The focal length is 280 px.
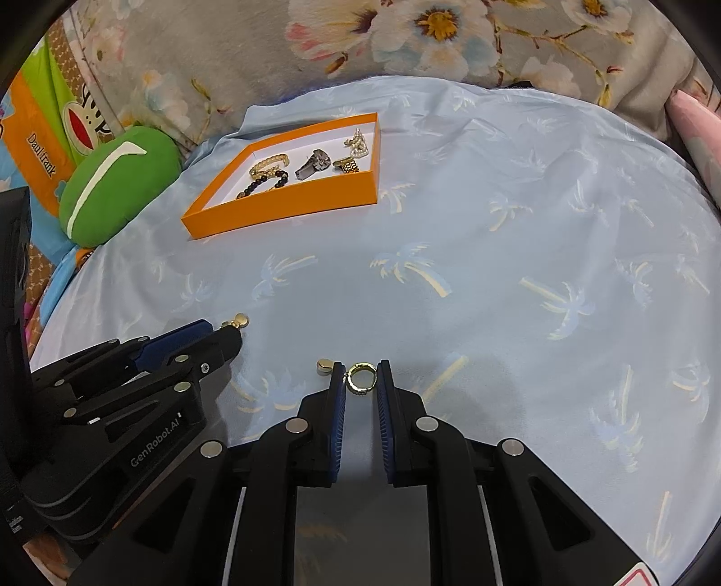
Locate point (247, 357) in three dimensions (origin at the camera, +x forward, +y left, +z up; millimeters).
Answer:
(152, 67, -32)

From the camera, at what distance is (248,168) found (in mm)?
361

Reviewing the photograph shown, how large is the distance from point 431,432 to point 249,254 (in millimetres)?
200

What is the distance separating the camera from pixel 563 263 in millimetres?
144

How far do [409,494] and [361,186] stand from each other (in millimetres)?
210

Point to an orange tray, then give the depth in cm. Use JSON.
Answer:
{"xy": [288, 211], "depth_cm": 23.5}

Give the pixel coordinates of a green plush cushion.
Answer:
(117, 185)

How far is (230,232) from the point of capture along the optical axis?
25.1cm

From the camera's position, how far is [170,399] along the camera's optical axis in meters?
0.074

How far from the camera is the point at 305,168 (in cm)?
28.7

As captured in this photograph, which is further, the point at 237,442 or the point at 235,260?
the point at 235,260

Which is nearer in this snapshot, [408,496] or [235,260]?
[408,496]

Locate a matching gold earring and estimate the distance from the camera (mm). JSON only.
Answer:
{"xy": [359, 376], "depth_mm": 131}

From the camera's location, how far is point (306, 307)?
0.548ft

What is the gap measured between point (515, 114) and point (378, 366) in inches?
15.19

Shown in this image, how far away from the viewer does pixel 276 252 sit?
8.27 inches

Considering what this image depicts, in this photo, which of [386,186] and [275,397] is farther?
[386,186]

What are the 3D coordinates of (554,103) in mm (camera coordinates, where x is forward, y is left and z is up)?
(278, -307, 319)

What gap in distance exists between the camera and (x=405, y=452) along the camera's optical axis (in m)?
0.067

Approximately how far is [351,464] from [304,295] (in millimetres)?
106
